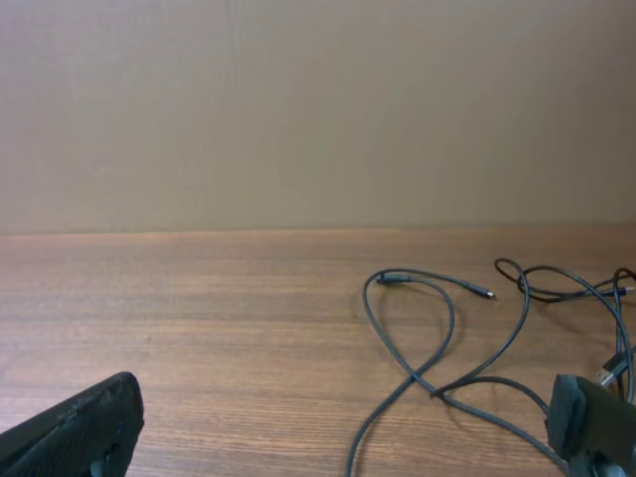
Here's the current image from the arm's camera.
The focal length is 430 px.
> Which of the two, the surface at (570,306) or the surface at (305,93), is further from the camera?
the surface at (305,93)
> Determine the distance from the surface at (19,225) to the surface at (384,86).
641 mm
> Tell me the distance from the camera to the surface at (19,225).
751 mm
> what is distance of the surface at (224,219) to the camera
677 mm
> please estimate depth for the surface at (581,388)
83 mm
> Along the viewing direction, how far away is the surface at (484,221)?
604 mm
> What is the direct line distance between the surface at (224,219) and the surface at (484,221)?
390 mm
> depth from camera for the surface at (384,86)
544 mm
